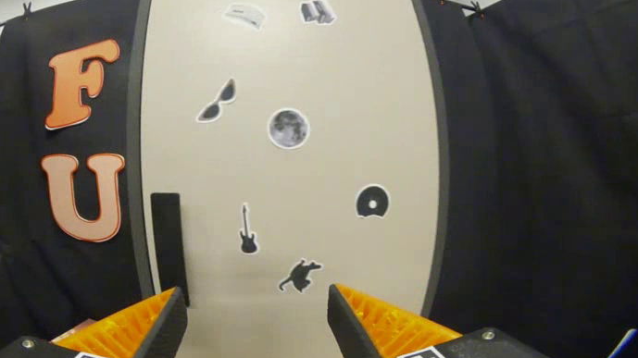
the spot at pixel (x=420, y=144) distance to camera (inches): 15
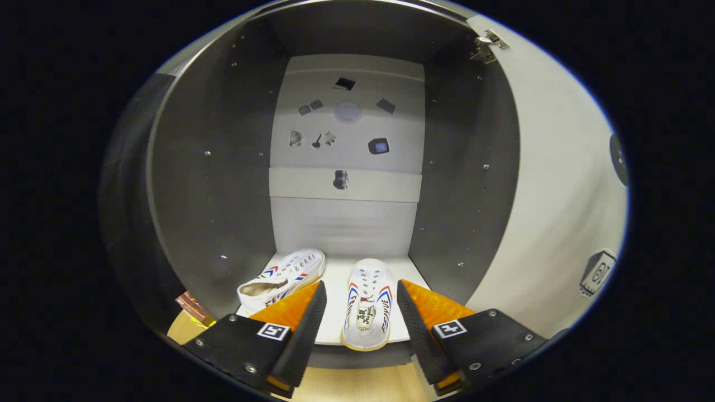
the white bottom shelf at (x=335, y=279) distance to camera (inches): 13
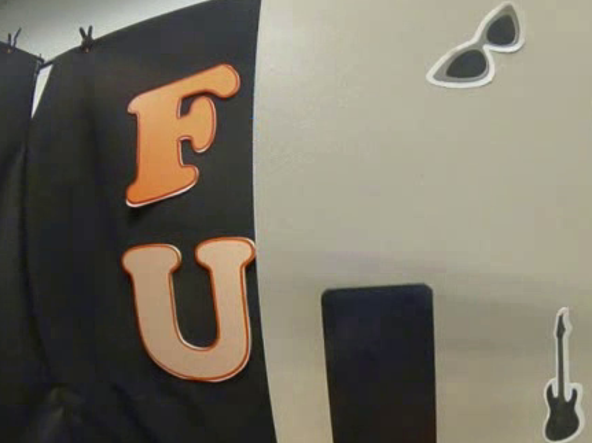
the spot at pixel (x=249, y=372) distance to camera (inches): 32
